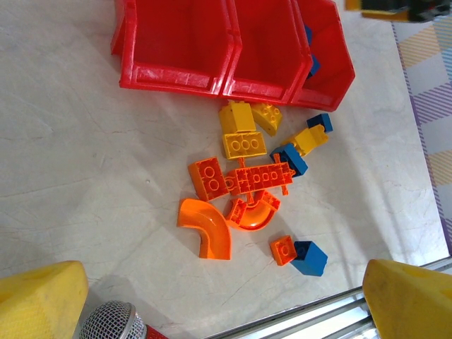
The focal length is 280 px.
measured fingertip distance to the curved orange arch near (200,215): 9 inches
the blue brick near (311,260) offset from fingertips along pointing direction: 8 inches
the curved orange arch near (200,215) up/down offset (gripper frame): down: 4 inches
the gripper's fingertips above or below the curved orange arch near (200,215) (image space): below
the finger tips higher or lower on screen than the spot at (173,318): higher
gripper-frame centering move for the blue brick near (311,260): right: 5 inches and down: 8 inches
